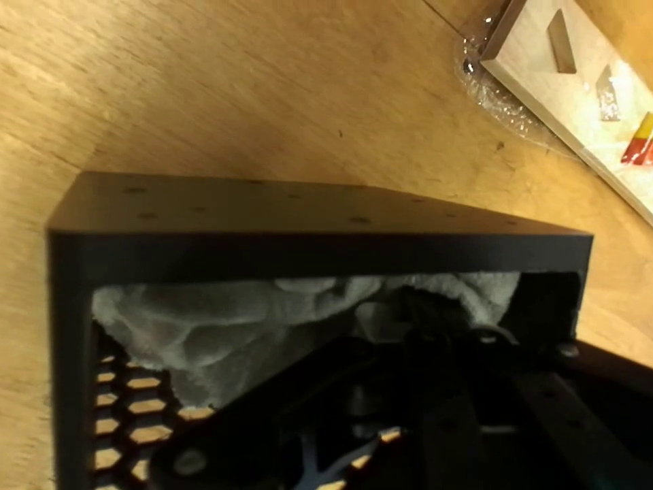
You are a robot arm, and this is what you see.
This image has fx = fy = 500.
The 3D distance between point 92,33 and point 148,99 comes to 31 millimetres.
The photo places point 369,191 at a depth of 229 millimetres.
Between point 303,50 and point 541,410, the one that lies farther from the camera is point 303,50.
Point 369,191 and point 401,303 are 83 millimetres apart.
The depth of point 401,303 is 157 millimetres.
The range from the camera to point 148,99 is 209 millimetres.
